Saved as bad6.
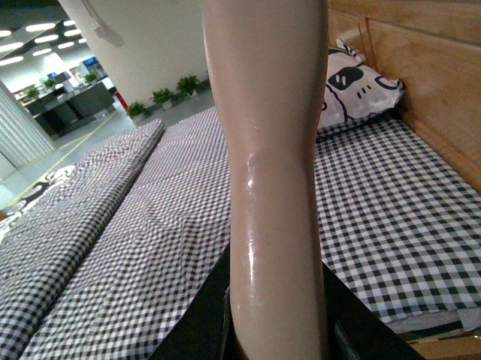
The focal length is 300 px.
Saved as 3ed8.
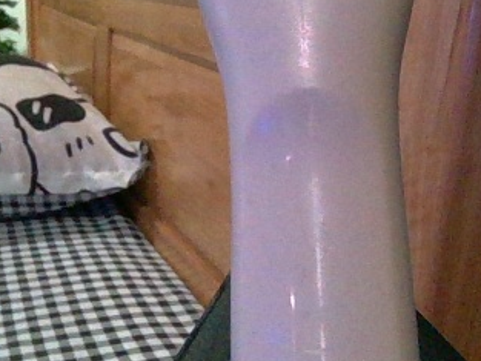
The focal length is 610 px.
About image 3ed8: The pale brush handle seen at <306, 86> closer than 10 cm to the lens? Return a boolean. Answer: true
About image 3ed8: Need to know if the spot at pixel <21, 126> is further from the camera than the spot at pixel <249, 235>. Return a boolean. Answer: true
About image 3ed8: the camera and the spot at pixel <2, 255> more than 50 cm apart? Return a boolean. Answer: true
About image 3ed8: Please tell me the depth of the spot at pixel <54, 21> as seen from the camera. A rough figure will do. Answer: about 122 cm
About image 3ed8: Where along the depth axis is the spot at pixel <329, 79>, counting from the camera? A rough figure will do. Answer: about 8 cm
